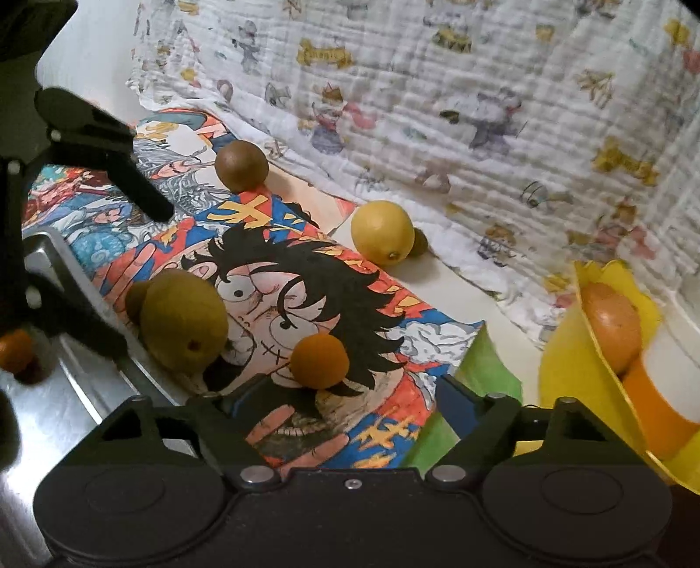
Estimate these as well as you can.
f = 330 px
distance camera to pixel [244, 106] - 35.7cm
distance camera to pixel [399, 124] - 28.2cm
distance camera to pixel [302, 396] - 19.6cm
